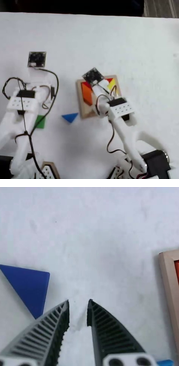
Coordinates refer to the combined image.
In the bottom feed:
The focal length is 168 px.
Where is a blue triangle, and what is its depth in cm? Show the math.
Location: (29, 284)
Opposite edges: (16, 292), (45, 272)
Span in the image = sqrt((45 - 16)^2 + (292 - 272)^2) = 35 px
Real span: about 3.0 cm
Depth = focal length * real span / span in the image = 168 * 3.0 / 35 = 14.4 cm
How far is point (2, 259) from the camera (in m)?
0.16
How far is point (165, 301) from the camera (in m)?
0.16
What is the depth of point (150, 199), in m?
0.17
